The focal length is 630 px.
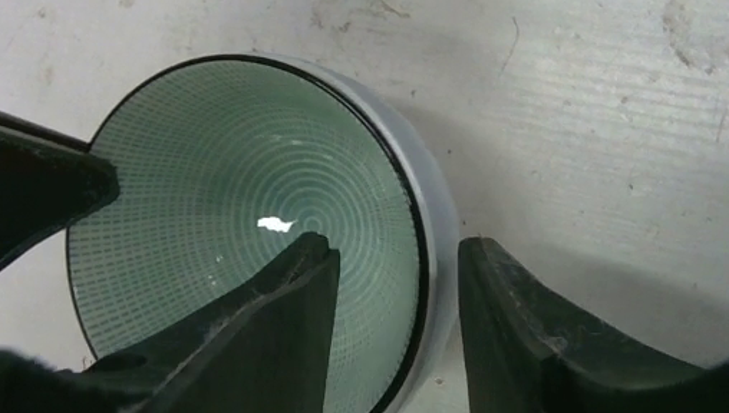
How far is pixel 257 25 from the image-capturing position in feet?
0.825

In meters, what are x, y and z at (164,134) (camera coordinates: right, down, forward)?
(-0.059, -0.022, 0.190)

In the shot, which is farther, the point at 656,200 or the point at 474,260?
the point at 656,200

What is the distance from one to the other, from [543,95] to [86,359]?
0.822 feet

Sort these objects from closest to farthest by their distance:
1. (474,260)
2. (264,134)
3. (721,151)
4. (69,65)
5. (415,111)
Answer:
1. (474,260)
2. (721,151)
3. (264,134)
4. (415,111)
5. (69,65)

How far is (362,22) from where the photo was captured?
22.7 centimetres

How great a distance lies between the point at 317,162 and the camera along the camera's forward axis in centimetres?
20.1

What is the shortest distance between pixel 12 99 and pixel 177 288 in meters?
0.194

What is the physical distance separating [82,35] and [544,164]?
9.16 inches

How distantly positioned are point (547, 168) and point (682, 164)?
0.040 m

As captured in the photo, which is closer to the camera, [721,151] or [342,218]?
[721,151]

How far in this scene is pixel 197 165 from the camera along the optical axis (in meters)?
0.202

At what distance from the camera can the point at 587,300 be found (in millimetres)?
192

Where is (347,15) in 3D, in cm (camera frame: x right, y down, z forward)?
(-0.6, -7.2, 23.0)

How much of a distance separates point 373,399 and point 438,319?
2.8cm

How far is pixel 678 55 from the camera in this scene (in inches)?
6.86

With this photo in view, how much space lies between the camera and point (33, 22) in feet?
1.060

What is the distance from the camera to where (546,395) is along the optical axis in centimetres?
6.5

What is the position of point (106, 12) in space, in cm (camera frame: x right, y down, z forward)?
(-12.1, -9.2, 29.6)

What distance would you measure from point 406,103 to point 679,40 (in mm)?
91

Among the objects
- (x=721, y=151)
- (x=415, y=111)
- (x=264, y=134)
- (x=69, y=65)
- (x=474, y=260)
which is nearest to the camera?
(x=474, y=260)

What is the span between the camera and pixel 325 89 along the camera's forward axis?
164mm
